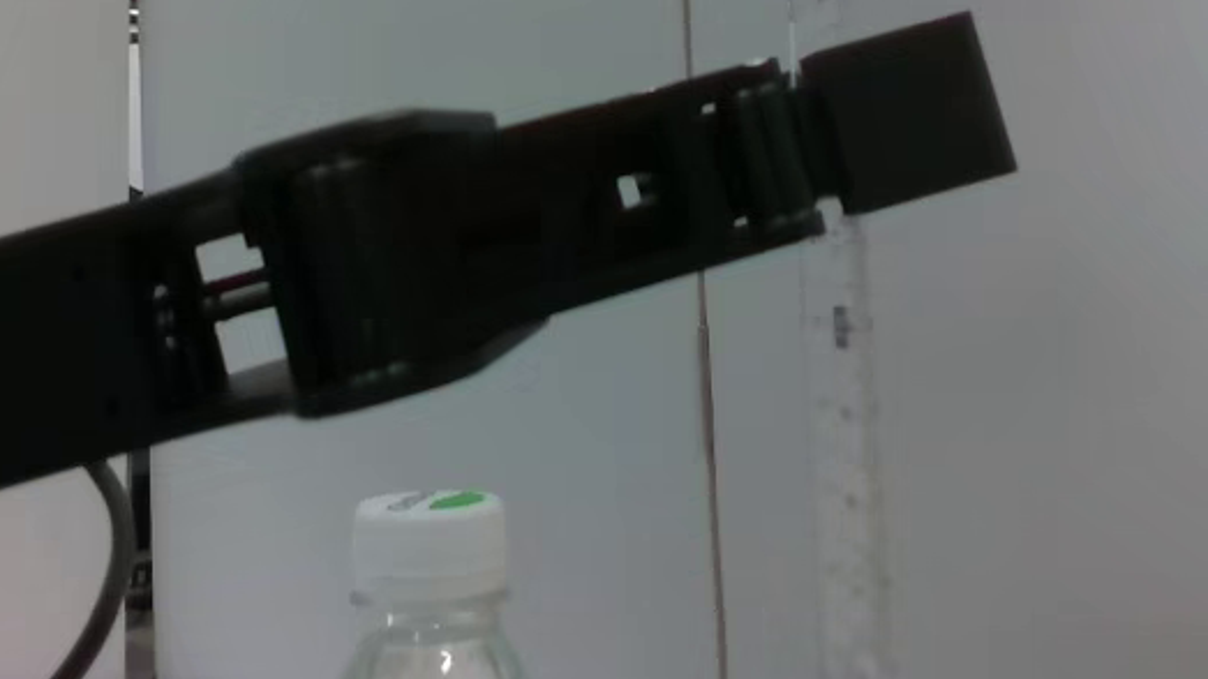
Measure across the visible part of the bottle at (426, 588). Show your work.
Real size ≈ 3.1 cm
Endpoints: (356, 588), (504, 588)
Apparent size = 504 - 356 = 148 px
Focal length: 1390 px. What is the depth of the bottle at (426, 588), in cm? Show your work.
Distance from the camera = focal length · real size / apparent size = 1390 · 3.1 / 148 = 29.1 cm
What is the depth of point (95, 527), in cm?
81.4
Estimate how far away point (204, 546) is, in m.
0.79
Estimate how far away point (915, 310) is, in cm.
48.3
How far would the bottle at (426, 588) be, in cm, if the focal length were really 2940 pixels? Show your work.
Distance from the camera = focal length · real size / apparent size = 2940 · 3.1 / 148 = 61.6 cm
